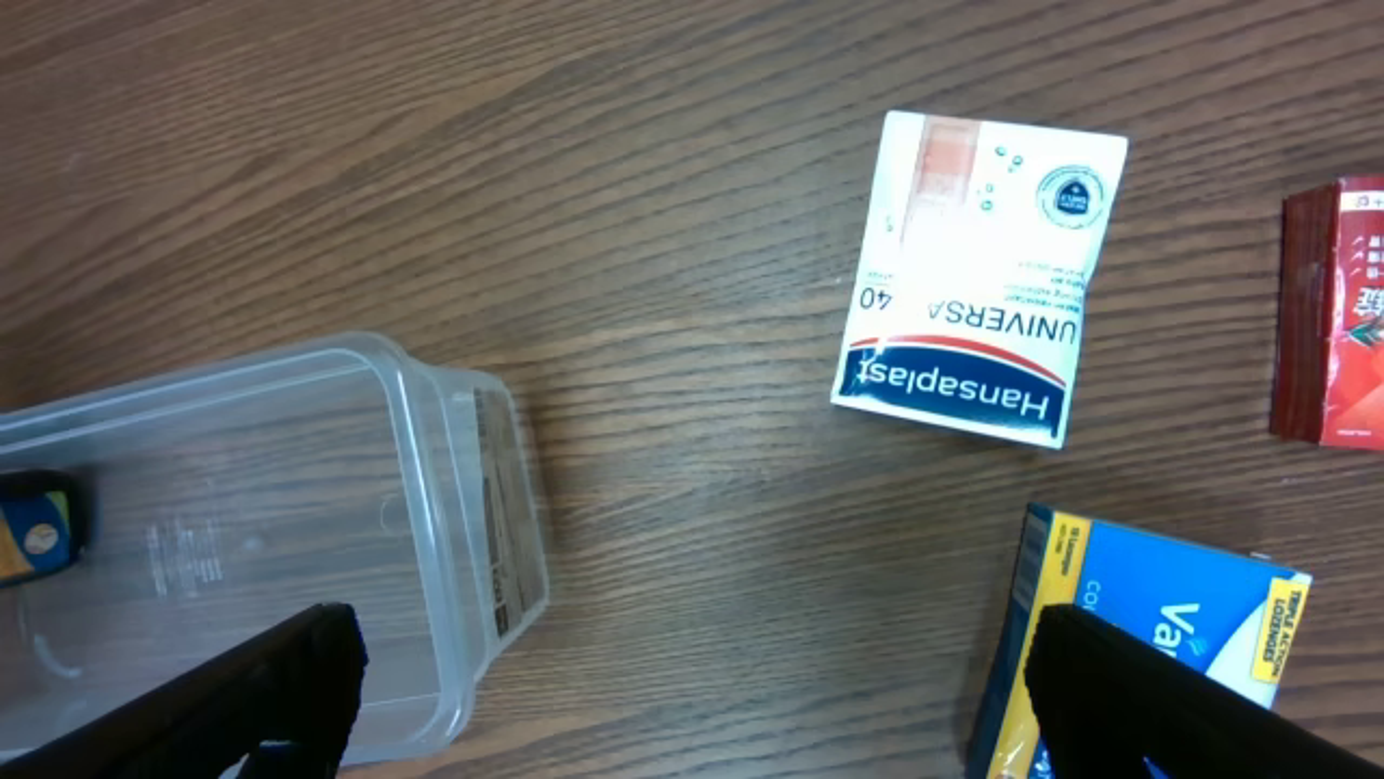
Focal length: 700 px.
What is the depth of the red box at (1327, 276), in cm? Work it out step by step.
Actual size ≈ 8.6 cm
Edge pixels: (1327, 185), (1327, 444)
Size in the image = 444 - 185 = 259 px
Distance from the camera = focal length · actual size / size in the image = 700 · 8.6 / 259 = 23.2 cm
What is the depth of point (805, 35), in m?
0.288
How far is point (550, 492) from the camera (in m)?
0.311
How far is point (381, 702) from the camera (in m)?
0.327
